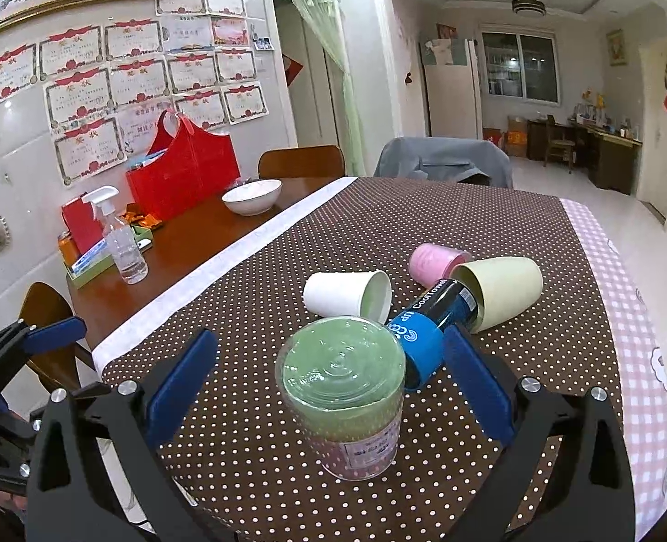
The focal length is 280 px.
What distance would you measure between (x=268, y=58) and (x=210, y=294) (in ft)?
4.924

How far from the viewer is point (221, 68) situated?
1.020 metres

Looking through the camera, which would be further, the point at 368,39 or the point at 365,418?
the point at 368,39

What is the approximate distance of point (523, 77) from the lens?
2926mm

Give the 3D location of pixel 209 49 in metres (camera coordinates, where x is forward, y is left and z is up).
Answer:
(0.916, 0.574, 1.015)

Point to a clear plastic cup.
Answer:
(344,396)

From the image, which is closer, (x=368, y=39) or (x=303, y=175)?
(x=303, y=175)

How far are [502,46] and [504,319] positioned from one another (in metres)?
4.982

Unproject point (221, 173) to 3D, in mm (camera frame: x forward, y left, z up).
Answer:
(984, 434, 372)

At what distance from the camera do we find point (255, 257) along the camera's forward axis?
20.36 inches

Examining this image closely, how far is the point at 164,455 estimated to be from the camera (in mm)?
204

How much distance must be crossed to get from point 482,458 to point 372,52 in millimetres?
2632

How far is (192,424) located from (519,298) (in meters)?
0.384

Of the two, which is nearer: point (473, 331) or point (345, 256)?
point (473, 331)

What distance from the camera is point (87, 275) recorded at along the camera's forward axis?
0.541m

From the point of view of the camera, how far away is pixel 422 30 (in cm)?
282.1

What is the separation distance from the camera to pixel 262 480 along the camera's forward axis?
0.626 ft

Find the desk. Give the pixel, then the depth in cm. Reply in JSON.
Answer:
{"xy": [419, 221], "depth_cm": 56.1}

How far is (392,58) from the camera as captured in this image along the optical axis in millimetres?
1864
